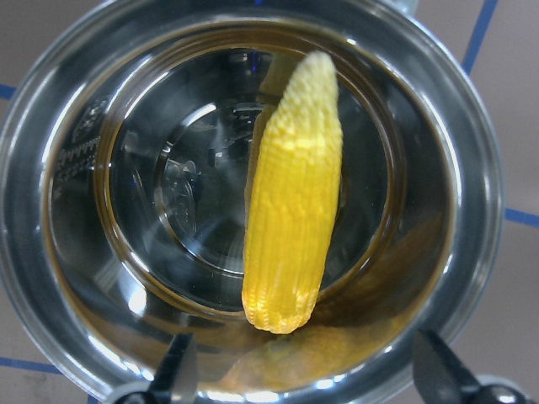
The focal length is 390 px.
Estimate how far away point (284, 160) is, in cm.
19.2
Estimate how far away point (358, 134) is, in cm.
24.2
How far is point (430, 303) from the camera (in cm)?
20.6
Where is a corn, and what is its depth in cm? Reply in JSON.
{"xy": [295, 194], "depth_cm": 19.7}
